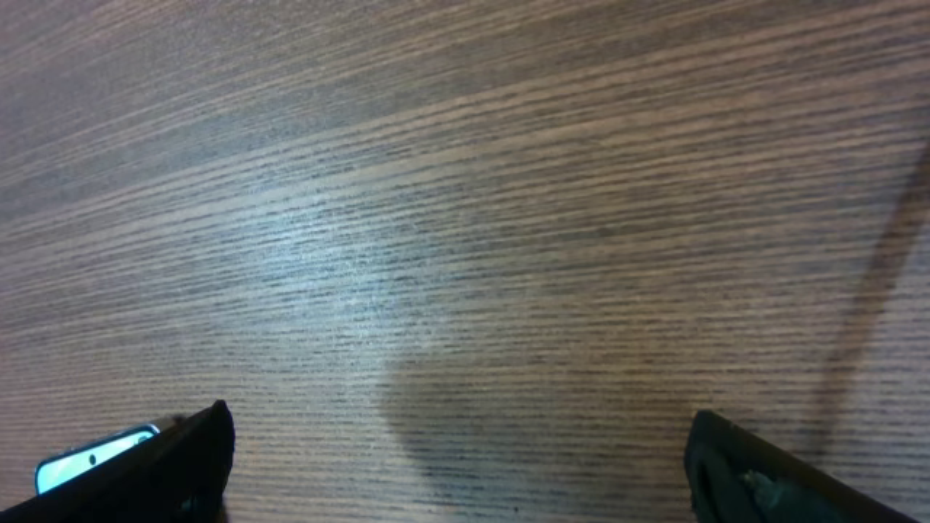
* **L/R of the phone at [66, 465] w.r.t. gripper:** left
* **end effector approach offset of the phone at [66, 465] (inches):** 1.6
